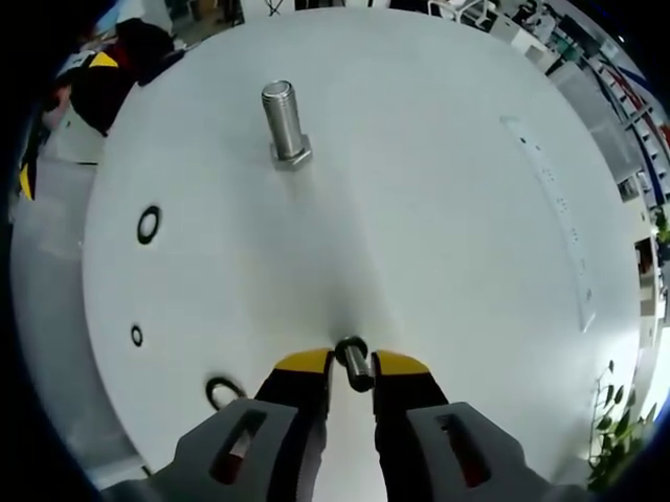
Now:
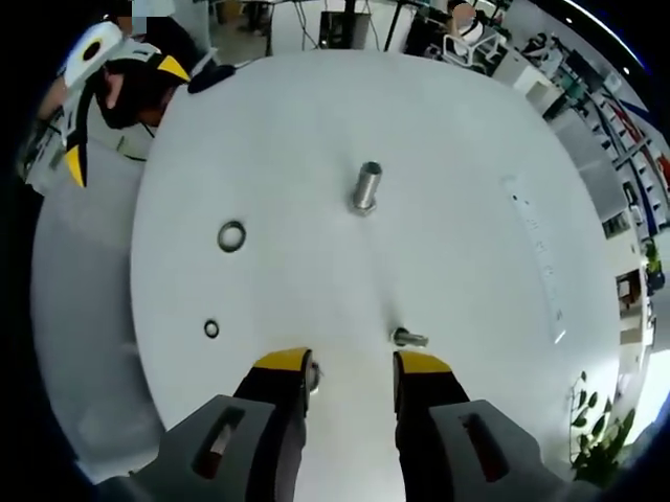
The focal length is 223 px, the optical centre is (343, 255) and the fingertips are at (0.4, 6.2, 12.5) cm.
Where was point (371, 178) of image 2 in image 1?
[279, 105]
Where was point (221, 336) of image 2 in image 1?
[145, 343]
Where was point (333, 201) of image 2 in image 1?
[258, 160]
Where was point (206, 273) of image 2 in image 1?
[129, 270]
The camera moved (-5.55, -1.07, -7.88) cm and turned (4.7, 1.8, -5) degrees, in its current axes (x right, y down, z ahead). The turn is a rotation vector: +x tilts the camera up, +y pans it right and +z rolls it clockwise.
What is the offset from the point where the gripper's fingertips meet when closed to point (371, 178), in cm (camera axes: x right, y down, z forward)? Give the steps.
Match in image 1: (279, 105)
Lens distortion: too large to triangulate
Depth ≈ 18.1 cm
Right of the camera ≈ 2.4 cm
Down from the camera ≈ -6.6 cm
Offset = (right, down, depth) − fingertips = (2.4, -6.6, 18.1) − (0.4, 6.2, 12.5) = (2.0, -12.8, 5.6) cm
Would closing now pinch that exact spot? no
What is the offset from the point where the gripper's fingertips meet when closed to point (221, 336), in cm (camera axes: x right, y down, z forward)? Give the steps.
Match in image 1: (145, 343)
Lens distortion: too large to triangulate
Depth ≈ 18.5 cm
Right of the camera ≈ -12.0 cm
Down from the camera ≈ 8.0 cm
Offset = (right, down, depth) − fingertips = (-12.0, 8.0, 18.5) − (0.4, 6.2, 12.5) = (-12.4, 1.8, 6.0) cm
Would closing now pinch that exact spot? no
